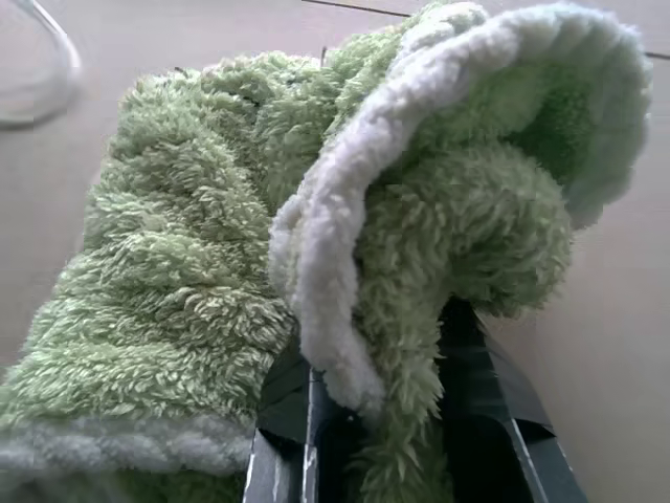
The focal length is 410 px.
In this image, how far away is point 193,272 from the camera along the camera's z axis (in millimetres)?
88

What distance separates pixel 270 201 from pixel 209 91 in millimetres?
37

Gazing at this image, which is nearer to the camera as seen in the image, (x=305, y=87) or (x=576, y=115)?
(x=576, y=115)

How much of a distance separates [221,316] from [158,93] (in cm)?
6.2

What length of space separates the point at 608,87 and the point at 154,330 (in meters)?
0.090

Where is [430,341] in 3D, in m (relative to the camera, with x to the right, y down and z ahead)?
(0.015, 0.014, 0.060)

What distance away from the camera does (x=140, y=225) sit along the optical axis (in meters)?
0.094

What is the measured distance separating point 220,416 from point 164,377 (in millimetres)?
12

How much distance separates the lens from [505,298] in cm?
6.7

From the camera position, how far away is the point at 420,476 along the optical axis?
5.9 cm

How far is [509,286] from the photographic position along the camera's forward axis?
0.217 feet

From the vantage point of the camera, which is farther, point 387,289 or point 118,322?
point 118,322

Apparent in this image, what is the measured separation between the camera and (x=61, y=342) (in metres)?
0.080

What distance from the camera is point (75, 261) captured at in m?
0.091

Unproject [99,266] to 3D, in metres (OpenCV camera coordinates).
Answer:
(-0.049, 0.004, 0.089)

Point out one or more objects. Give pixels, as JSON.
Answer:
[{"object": "towel", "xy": [345, 263]}]

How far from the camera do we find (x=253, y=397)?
0.075 meters
